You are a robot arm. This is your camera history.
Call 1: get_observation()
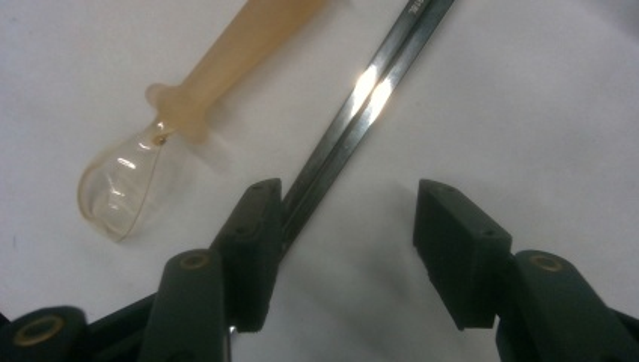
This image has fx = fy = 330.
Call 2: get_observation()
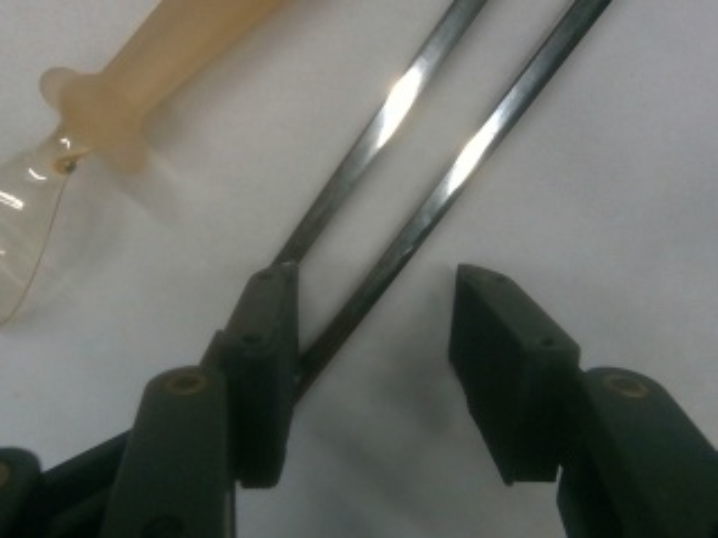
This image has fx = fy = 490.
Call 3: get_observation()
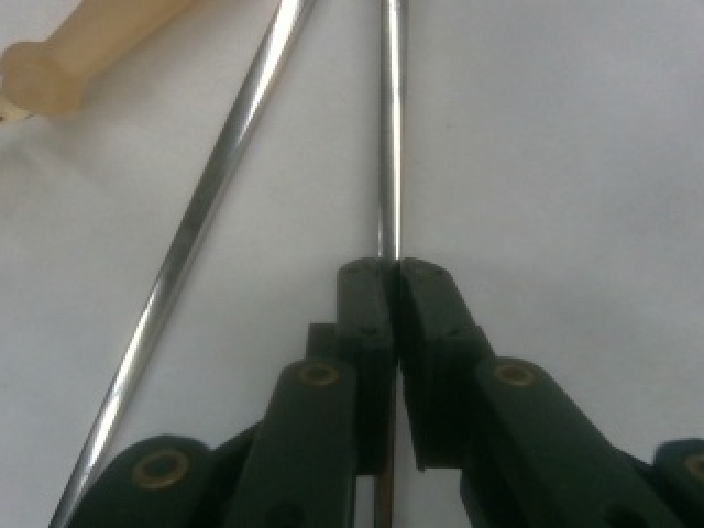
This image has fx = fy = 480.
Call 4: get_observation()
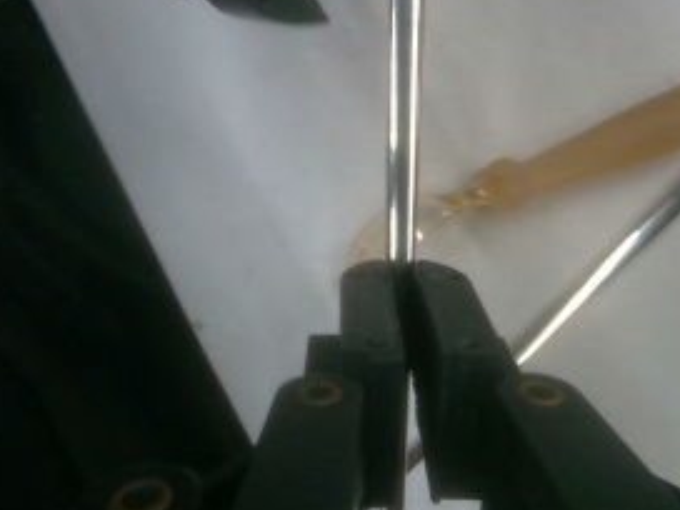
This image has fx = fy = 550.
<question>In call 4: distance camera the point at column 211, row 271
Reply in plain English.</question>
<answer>Looking through the camera, the point at column 211, row 271 is about 17.3 centimeters away.</answer>
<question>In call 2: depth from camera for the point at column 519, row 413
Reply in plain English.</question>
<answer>From the look of it, the point at column 519, row 413 is 6.7 centimeters from the camera.</answer>
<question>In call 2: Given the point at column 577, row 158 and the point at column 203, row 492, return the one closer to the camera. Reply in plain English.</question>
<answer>Depth-wise, of the point at column 577, row 158 and the point at column 203, row 492, the nearer is the point at column 203, row 492.</answer>
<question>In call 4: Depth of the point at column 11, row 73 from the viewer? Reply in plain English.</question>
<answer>The camera sees the point at column 11, row 73 at a depth of 28.5 centimeters.</answer>
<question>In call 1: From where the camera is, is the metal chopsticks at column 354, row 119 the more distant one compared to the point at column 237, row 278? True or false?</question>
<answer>true</answer>
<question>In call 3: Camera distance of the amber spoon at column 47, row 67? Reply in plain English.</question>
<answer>Seen from the camera, the amber spoon at column 47, row 67 lies at a depth of 10.3 centimeters.</answer>
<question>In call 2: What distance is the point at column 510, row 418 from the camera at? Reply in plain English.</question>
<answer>In camera coordinates, the point at column 510, row 418 has a depth of 6.8 centimeters.</answer>
